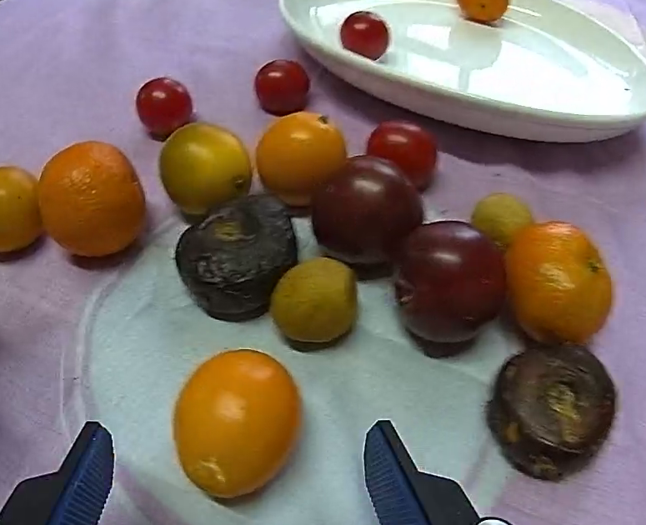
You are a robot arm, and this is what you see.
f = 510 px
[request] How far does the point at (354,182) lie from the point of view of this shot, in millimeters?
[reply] 175 millimeters
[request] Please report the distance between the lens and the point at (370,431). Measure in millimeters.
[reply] 117 millimeters
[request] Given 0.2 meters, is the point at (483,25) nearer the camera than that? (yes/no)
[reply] No
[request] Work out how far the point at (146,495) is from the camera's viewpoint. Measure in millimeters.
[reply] 128 millimeters
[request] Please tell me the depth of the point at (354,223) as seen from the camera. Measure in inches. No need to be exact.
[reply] 7 inches
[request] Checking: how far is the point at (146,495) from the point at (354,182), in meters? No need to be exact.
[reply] 0.12 meters
